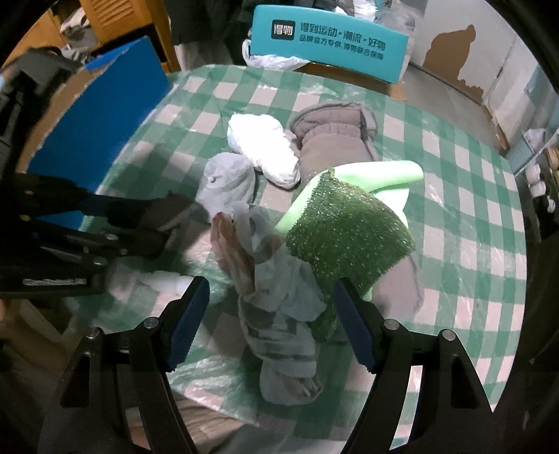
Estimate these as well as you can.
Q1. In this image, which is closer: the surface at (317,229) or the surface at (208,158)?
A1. surface at (317,229)

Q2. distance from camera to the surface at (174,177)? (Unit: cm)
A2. 21.4

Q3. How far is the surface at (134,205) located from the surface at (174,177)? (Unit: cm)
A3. 8.2

